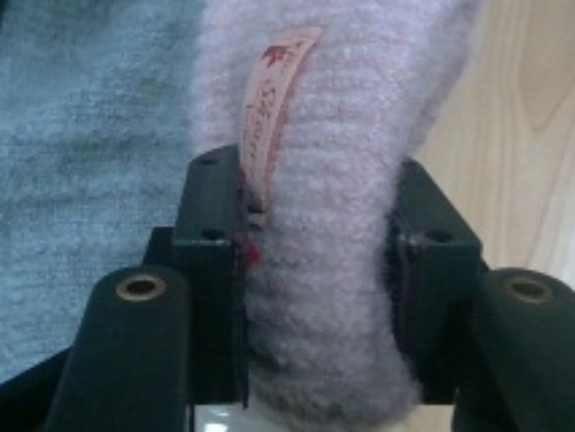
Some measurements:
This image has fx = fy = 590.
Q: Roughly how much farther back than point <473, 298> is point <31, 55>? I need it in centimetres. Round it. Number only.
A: 5
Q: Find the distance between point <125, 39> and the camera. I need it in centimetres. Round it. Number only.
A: 13
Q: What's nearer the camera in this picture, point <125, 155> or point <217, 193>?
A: point <217, 193>
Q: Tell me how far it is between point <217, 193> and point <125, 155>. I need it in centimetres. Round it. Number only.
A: 6
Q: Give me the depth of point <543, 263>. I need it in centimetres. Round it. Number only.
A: 22
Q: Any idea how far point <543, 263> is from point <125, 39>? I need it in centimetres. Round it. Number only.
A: 17
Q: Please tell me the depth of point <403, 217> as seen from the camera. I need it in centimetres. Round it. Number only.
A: 8
